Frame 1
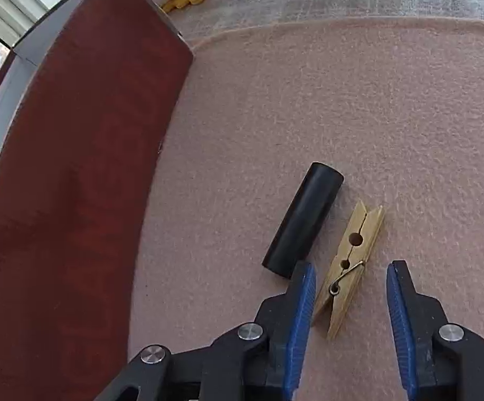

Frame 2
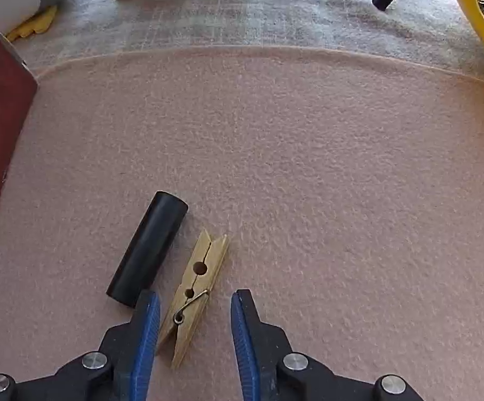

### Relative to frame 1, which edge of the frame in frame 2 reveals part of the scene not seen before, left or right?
right

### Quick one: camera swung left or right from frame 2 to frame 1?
left

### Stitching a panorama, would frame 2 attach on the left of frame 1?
no

